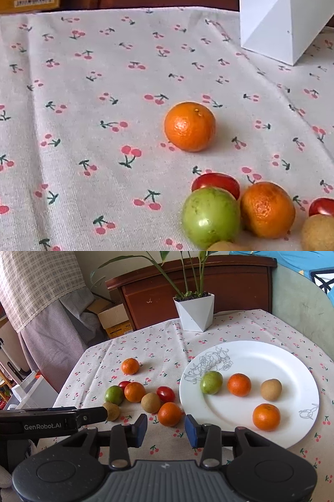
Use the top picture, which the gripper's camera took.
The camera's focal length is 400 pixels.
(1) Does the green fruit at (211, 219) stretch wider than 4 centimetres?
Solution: no
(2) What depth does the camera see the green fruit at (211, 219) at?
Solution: 18.7 centimetres
